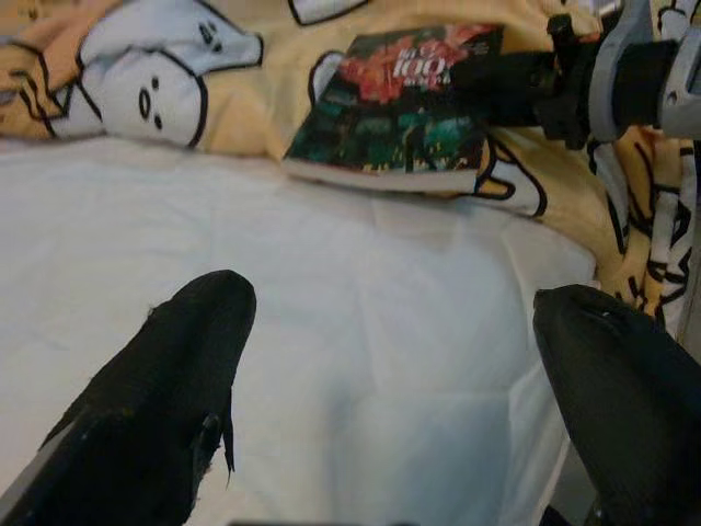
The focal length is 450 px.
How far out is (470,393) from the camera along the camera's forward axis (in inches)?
10.43

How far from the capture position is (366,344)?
0.875 feet

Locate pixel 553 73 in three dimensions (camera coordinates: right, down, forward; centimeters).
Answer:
(11.9, -11.4, 26.6)

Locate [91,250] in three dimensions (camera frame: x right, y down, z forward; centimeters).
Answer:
(-18.2, -1.1, 31.2)

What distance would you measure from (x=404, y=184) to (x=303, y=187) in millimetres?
80

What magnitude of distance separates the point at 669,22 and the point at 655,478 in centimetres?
61.7

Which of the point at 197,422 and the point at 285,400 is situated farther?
the point at 285,400

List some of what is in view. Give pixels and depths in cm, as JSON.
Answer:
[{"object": "book", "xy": [394, 110], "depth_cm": 34.7}]

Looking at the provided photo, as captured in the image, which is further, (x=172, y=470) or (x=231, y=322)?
(x=231, y=322)

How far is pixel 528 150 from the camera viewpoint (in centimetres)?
34.3

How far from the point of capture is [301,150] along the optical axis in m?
0.331

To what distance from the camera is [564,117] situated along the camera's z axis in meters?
0.273

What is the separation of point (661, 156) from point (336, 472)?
1.082 ft

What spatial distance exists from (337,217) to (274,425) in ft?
0.487

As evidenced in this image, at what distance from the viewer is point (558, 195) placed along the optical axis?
0.326 meters

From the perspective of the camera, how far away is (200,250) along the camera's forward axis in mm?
308

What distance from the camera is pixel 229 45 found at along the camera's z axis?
0.376 meters
